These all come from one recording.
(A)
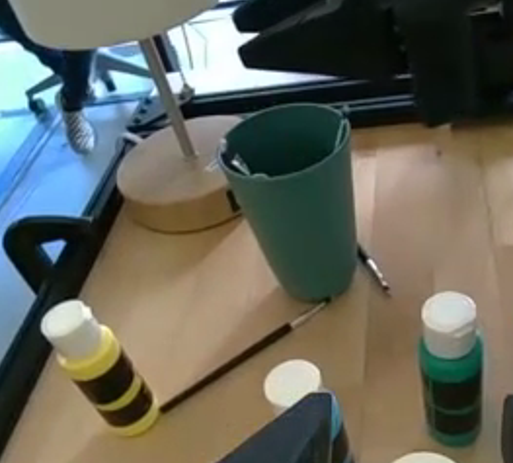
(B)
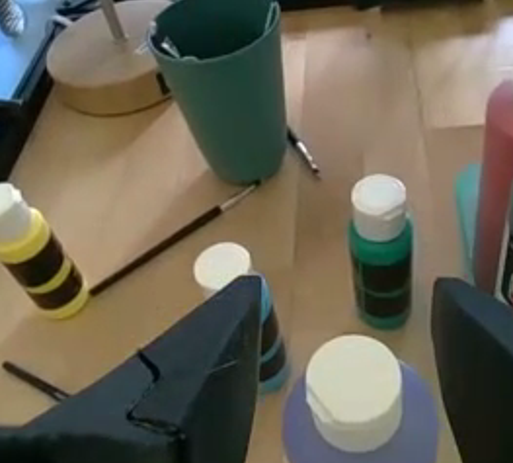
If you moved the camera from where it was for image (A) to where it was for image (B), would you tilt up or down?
down
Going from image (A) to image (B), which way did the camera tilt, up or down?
down
